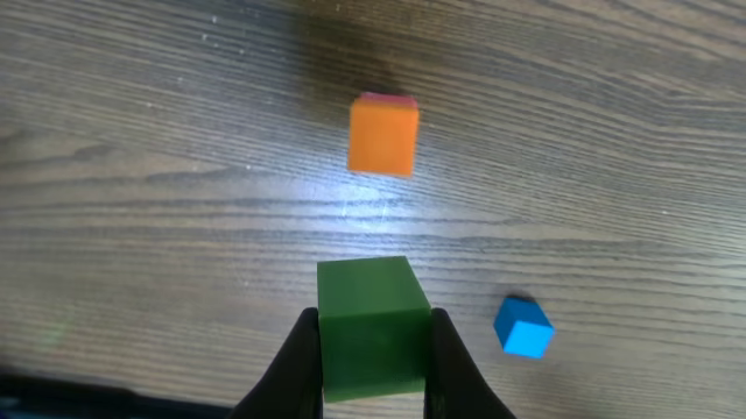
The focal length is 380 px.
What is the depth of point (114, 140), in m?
0.225
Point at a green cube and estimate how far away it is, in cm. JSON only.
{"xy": [371, 314], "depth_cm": 8.4}
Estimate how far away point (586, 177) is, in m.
0.231
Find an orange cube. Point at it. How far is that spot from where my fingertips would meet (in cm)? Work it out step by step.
Where the fingertips would meet: at (372, 330), depth ~ 9.9 cm
Orange cube: at (382, 135), depth ~ 16.4 cm
Ahead = object depth - fingertip depth = 16.4 - 9.9 = 6.5 cm
Right of the fingertips ~ 0.5 cm
Down from the fingertips ~ -6.4 cm
Total distance = sqrt(ahead**2 + right**2 + down**2) = sqrt(6.5**2 + 0.5**2 + (-6.4)**2) = 9.1 cm
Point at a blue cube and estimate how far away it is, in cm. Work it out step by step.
Position in the image: (523, 326)
Edge pixels: (496, 321), (552, 334)
Size in pixels = sqrt((552 - 496)**2 + (334 - 321)**2) = 57 px
Real size ~ 3.6 cm
Depth = focal length * real size / size in pixels = 380 * 3.6 / 57 = 24.0 cm
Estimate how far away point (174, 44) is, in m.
0.205
